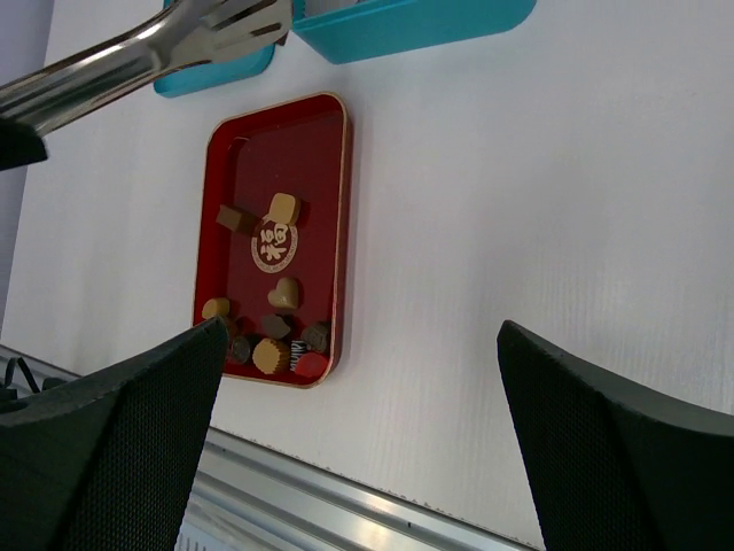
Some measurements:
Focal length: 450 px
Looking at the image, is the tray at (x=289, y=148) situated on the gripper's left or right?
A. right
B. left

B.

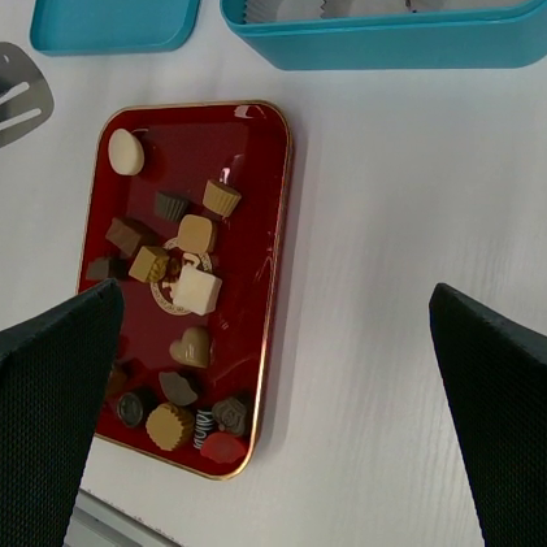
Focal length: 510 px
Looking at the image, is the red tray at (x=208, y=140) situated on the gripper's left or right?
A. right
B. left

B.

